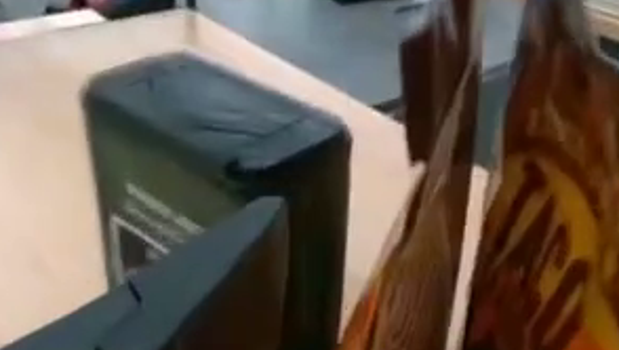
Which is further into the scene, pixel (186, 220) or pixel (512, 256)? pixel (186, 220)
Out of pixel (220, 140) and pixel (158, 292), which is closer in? pixel (158, 292)
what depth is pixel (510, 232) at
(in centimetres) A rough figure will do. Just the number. 9
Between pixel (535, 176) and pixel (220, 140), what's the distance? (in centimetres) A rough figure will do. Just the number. 7
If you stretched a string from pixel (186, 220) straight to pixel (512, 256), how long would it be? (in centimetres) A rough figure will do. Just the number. 8
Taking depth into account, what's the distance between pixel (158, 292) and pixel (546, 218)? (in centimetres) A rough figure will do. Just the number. 5
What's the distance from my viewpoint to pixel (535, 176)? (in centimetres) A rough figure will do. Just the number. 8
